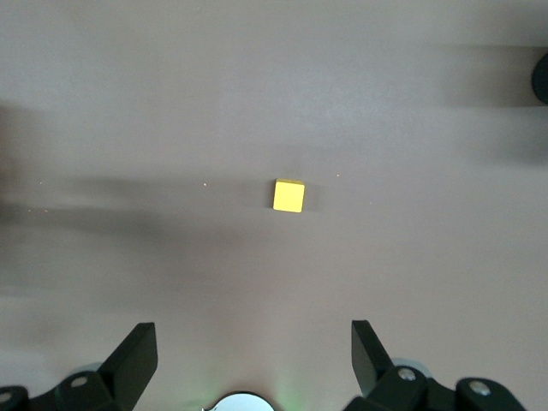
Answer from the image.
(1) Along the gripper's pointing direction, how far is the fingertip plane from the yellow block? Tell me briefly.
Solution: About 407 millimeters along the axis.
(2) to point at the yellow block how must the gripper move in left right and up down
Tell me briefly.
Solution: About 38 millimeters to the right and 38 millimeters up.
